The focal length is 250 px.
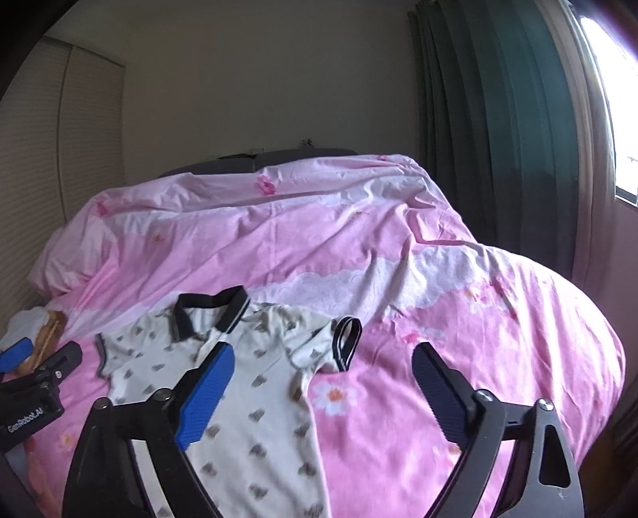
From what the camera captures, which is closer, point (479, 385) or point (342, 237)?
point (479, 385)

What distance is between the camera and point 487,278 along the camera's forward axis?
43.5cm

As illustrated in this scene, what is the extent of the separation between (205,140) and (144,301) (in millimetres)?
1998

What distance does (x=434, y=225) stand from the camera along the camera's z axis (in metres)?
0.626

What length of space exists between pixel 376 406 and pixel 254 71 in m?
2.535

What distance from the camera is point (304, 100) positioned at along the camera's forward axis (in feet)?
6.028

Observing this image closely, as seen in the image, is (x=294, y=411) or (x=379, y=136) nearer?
(x=294, y=411)

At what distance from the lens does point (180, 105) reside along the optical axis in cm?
161.5

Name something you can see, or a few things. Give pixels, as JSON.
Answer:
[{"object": "window", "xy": [614, 99]}]

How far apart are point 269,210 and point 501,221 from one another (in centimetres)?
144.0

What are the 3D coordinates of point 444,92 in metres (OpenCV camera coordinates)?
(1.014, -1.517, 1.438)

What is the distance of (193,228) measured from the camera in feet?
1.941

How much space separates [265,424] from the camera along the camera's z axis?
10.90 inches

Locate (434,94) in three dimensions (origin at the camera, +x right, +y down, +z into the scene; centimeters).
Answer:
(95.3, -153.0, 150.8)

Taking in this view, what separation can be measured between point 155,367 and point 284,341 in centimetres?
24.3

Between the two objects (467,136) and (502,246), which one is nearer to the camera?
(502,246)

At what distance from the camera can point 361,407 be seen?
0.295 m

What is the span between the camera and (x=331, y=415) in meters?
0.288
